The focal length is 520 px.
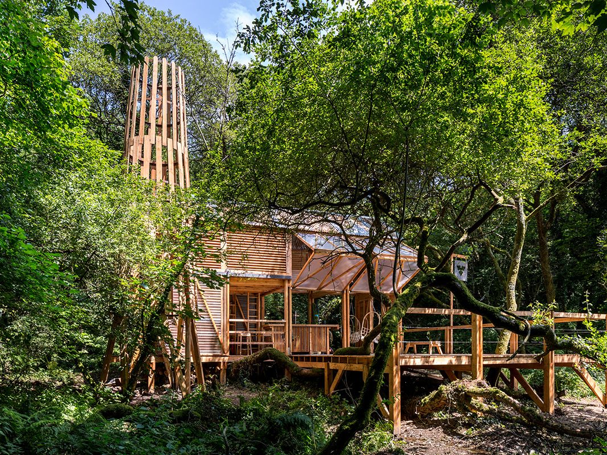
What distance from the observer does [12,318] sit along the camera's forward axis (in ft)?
22.8

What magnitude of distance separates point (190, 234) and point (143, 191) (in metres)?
2.53

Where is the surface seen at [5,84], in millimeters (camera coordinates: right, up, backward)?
(-3825, 1838, -6645)

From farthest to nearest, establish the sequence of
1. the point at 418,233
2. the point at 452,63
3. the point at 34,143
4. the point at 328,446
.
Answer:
the point at 418,233 → the point at 34,143 → the point at 452,63 → the point at 328,446

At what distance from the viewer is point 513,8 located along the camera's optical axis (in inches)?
167

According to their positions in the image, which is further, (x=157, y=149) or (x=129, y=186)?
(x=157, y=149)

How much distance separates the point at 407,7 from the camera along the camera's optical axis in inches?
260

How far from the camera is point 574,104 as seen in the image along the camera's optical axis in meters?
16.0

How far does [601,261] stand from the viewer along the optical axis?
54.2 ft

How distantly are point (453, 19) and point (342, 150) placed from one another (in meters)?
2.19

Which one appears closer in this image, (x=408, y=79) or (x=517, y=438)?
(x=408, y=79)

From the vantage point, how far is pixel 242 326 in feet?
65.2

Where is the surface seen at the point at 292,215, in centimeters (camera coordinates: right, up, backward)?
(-19, 20, -868)

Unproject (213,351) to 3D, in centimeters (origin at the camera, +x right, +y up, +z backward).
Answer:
(-250, -345, -1446)

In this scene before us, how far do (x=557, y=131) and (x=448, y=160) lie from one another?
728 cm

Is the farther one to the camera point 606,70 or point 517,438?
point 606,70

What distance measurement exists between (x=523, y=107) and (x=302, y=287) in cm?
985

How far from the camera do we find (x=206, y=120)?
2380cm

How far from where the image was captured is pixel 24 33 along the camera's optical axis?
718 centimetres

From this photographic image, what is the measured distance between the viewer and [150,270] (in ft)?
27.1

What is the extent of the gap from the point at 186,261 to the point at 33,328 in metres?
2.45

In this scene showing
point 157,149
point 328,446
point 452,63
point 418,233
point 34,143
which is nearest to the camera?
point 328,446

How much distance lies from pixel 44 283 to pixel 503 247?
1984 cm
